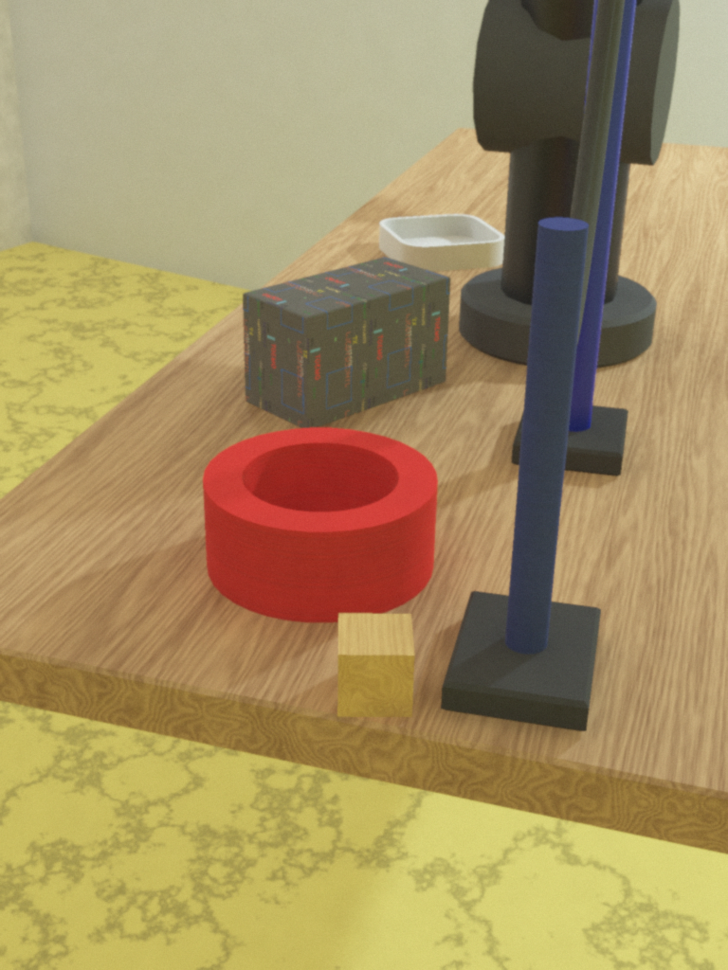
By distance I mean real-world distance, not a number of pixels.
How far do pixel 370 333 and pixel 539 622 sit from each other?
0.993 feet

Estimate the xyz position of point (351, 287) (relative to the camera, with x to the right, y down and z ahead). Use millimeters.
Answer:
(-8, -124, 788)

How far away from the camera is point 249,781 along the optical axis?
184.7cm

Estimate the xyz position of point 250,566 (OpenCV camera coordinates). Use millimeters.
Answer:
(-52, 38, 574)

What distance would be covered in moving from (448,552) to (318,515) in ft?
0.315

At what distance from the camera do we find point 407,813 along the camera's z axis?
1792 millimetres

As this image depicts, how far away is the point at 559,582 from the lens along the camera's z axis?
613 mm

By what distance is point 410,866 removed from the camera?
1.698 m

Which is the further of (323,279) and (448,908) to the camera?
(448,908)

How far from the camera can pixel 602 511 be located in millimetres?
681

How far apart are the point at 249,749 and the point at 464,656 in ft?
0.330

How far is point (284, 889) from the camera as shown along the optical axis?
1.656 m

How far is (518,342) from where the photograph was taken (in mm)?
865

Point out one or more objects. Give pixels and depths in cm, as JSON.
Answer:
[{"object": "cube", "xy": [375, 665], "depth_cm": 50.3}]

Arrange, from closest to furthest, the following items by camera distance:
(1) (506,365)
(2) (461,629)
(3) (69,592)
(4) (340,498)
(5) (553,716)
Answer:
(5) (553,716), (2) (461,629), (3) (69,592), (4) (340,498), (1) (506,365)

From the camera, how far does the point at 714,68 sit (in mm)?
2924

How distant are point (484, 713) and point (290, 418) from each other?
1.022 feet
